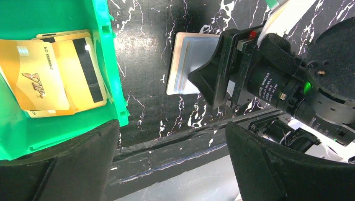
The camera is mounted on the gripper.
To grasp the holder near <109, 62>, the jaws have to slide left.
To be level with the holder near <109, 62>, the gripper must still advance 5.0 centimetres.
